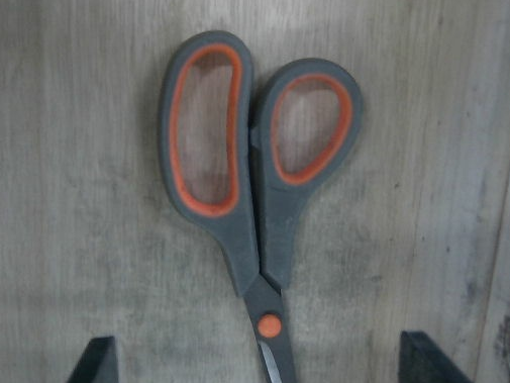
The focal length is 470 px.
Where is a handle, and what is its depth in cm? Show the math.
Position in the image: (284, 191)
Opposite edges: (257, 228), (333, 63)
Apparent span = sqrt((333 - 257)^2 + (228 - 63)^2) = 182 px
Real span ≈ 7.0 cm
Depth = focal length * real span / apparent span = 470 * 7.0 / 182 = 18.1 cm
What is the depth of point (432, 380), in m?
0.123
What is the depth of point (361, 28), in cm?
18.1
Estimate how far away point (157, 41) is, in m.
0.174
